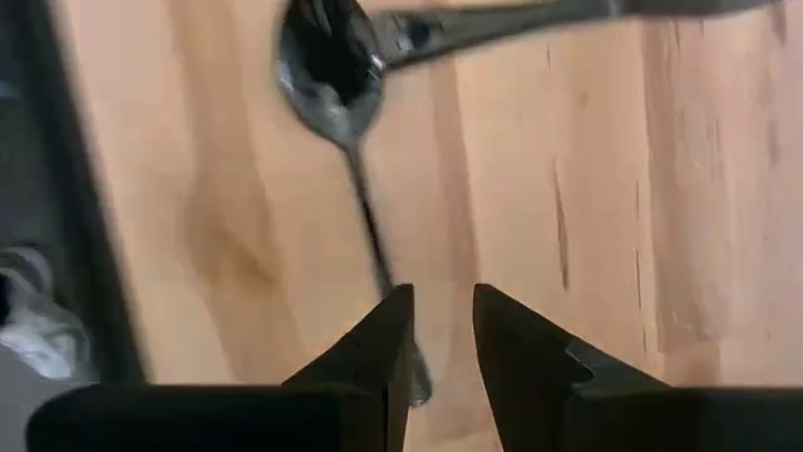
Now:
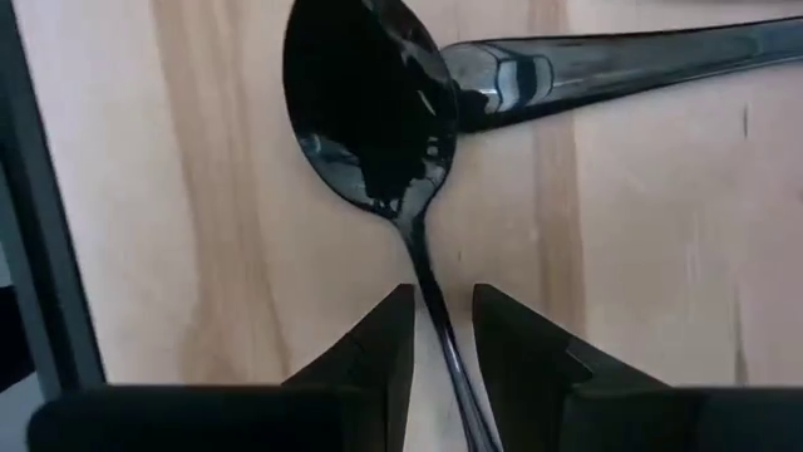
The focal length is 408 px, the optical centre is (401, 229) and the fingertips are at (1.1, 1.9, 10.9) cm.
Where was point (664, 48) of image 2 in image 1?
[499, 16]
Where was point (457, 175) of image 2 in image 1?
[384, 104]
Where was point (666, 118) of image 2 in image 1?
[505, 59]
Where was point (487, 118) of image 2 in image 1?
[397, 60]
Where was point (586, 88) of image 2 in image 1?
[457, 39]
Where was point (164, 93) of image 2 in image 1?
[174, 41]
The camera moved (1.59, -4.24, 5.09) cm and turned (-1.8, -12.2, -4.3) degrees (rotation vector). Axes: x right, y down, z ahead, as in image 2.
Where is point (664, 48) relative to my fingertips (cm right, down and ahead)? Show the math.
Same point in image 1: (499, 16)
Lens distortion: small
Without the rotation = (499, 16) rotated by (1.8, 12.2, 4.3) degrees = (619, -7)
Parallax in y = -7 − 48 = -55 px
Pixels from centre = -7 − 229 = -236 px
Depth = (focal length × move down − pixels from centre × move ahead) / parallax = (408 × (-4.24) − (-236) × 5.09) / (-55) = (-1729.92 − (-1201.24)) / (-55) = -528.68 / (-55) = 9.6 cm
Right of the camera = (x − centre x) × depth / focal length = (664 − 401) × 9.6 / 408 = 6.2 cm
Down from the camera = (y − centre y) × depth / focal length = (48 − 229) × 9.6 / 408 = -4.3 cm
Offset = (right, down, depth) − fingertips = (6.2, -4.3, 9.6) − (1.1, 1.9, 10.9) = (5.1, -6.2, -1.3) cm
Between the fingers? no
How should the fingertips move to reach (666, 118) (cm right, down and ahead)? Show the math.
Same point in image 1: (505, 59)
Lens distortion: small
Without the rotation = (505, 59) rotated by (1.8, 12.2, 4.3) degrees = (622, 41)
Parallax in y = 41 − 118 = -77 px
Pixels from centre = 41 − 229 = -188 px
Depth = (focal length × move down − pixels from centre × move ahead) / parallax = (408 × (-4.24) − (-188) × 5.09) / (-77) = (-1729.92 − (-956.92)) / (-77) = -773 / (-77) = 10.0 cm
Right of the camera = (x − centre x) × depth / focal length = (666 − 401) × 10.0 / 408 = 6.5 cm
Down from the camera = (y − centre y) × depth / focal length = (118 − 229) × 10.0 / 408 = -2.7 cm
Offset = (right, down, depth) − fingertips = (6.5, -2.7, 10.0) − (1.1, 1.9, 10.9) = (5.4, -4.6, -0.9) cm
Between the fingers? no
